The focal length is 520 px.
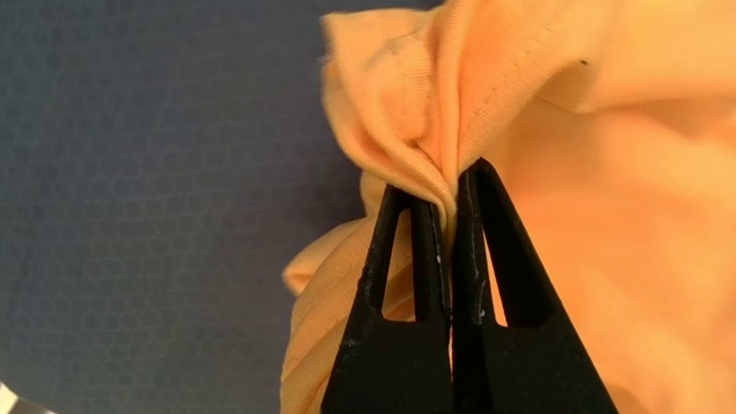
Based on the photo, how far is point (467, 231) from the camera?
4.04 inches

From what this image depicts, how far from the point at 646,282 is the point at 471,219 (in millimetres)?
78

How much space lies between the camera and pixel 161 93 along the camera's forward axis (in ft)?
0.618

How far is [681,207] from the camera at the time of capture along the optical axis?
14.3cm

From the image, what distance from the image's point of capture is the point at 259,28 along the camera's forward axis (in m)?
0.183

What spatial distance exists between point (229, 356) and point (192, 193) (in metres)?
0.062

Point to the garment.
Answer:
(425, 101)

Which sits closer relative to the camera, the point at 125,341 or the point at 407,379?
the point at 407,379

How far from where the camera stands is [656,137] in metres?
0.142

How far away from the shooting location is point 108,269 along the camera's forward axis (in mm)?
197

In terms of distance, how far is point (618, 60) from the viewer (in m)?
0.131

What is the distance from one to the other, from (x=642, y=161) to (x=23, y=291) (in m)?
0.223

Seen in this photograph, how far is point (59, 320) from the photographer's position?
0.670 ft

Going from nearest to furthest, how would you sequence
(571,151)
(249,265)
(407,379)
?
(407,379)
(571,151)
(249,265)

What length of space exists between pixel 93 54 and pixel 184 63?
0.113 feet

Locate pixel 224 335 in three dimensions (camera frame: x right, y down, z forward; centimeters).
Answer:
(-5.3, 4.7, 19.5)

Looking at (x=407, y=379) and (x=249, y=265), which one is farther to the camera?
(x=249, y=265)

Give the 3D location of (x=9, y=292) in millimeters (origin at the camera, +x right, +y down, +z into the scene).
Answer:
(-137, 33, 205)
